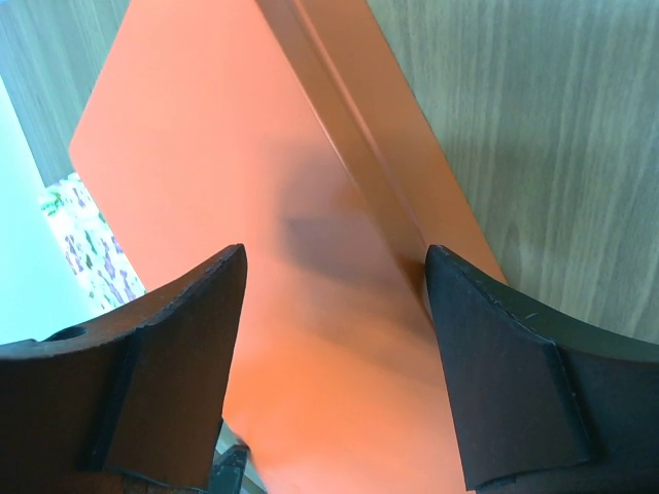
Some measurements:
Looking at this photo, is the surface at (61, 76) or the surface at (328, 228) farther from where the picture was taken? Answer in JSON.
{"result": "surface at (61, 76)"}
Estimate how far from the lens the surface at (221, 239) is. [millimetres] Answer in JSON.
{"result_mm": 183}
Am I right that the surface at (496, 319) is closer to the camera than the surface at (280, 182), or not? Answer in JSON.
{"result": true}
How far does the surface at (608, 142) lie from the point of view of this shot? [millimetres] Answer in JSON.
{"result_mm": 154}
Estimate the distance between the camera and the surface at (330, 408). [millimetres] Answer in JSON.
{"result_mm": 191}
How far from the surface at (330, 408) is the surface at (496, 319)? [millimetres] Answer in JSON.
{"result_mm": 134}
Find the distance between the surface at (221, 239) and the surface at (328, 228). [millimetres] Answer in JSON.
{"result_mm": 64}
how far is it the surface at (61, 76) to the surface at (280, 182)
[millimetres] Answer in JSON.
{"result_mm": 410}
